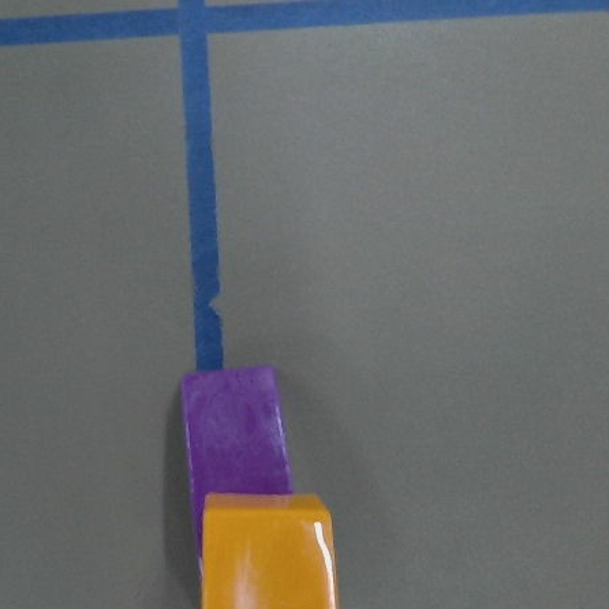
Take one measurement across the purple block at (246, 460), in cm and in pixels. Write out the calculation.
Actual span ≈ 3.1 cm
Opposite edges: (188, 466), (287, 456)
Apparent span = √((287 - 188)² + (466 - 456)²) = 100 px
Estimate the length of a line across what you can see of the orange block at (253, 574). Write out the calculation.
Actual span ≈ 3.1 cm
Opposite edges: (204, 574), (335, 574)
Apparent span = 335 - 204 = 131 px
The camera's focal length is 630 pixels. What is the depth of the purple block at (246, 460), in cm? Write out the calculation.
Depth = focal length × actual span / apparent span = 630 × 3.1 / 100 = 19.5 cm
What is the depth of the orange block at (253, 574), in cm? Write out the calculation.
Depth = focal length × actual span / apparent span = 630 × 3.1 / 131 = 14.9 cm
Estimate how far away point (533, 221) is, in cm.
22.5
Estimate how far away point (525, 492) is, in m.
0.220
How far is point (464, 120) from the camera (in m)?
0.227
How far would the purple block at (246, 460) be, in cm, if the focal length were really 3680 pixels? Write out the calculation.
Depth = focal length × actual span / apparent span = 3680 × 3.1 / 100 = 114.1 cm
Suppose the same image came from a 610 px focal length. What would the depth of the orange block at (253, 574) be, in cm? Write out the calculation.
Depth = focal length × actual span / apparent span = 610 × 3.1 / 131 = 14.4 cm
